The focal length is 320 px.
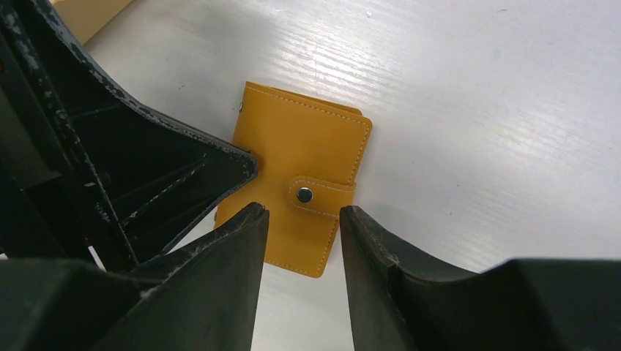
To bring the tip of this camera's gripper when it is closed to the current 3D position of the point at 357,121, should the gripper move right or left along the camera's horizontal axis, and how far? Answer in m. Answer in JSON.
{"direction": "right", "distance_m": 0.030}

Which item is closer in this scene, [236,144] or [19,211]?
[19,211]

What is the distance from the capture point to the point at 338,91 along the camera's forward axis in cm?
19.0

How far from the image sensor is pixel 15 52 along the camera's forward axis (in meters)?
0.077

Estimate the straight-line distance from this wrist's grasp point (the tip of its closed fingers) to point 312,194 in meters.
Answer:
0.036

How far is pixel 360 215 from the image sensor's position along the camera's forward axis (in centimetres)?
12.5

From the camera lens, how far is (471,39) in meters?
0.177

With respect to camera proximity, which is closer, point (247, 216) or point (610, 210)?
point (247, 216)

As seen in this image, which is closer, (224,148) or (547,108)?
(224,148)

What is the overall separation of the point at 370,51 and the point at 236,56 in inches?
3.18

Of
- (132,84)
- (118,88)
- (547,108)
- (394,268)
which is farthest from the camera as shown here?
(132,84)

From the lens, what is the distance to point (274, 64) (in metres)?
0.192

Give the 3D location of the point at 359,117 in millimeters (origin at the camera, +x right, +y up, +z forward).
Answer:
(29, 32, 179)

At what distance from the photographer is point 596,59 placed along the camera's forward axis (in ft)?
0.562

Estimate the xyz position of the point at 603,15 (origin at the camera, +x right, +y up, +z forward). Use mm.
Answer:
(158, 85, 167)

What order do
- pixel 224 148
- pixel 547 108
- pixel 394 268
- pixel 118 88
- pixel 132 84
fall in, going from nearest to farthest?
1. pixel 394 268
2. pixel 118 88
3. pixel 224 148
4. pixel 547 108
5. pixel 132 84

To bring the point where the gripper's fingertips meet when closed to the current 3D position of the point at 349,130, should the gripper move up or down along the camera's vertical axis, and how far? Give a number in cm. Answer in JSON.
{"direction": "up", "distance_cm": 4.3}

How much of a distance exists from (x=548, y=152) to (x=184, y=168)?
7.89 inches

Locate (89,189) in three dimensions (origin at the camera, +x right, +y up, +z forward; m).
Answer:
(-0.068, -0.005, 0.098)

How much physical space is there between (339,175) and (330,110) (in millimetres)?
38

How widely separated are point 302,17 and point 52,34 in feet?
0.435

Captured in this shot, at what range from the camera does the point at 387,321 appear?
0.221 feet

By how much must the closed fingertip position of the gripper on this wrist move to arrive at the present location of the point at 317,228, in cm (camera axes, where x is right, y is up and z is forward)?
(0.8, -1.5, 4.3)

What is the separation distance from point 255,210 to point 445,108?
0.128m

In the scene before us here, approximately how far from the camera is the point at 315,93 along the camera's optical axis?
0.192 metres

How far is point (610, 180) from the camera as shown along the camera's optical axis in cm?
18.2

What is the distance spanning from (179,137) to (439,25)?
152 millimetres
